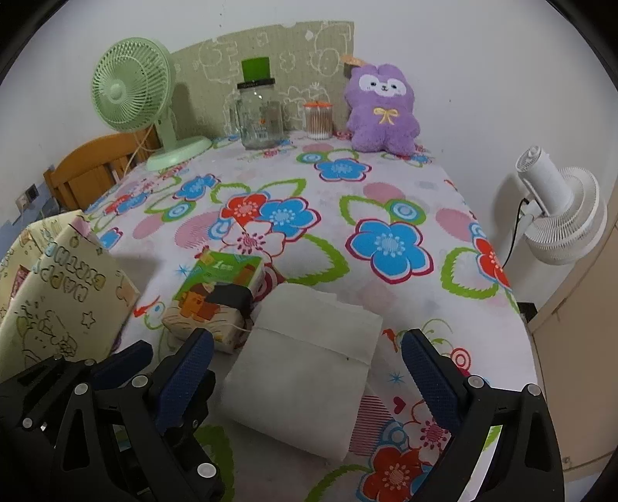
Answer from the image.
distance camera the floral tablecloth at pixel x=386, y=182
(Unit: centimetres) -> 29.6 cm.
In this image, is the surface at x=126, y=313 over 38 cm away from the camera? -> no
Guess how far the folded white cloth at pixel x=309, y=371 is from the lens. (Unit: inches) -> 4.4 in, roughly.
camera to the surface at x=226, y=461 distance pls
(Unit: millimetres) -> 93 mm from the camera.
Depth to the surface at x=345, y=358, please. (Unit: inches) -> About 4.6 in from the camera.
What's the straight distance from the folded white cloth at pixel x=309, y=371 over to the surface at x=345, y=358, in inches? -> That's roughly 0.8 in.
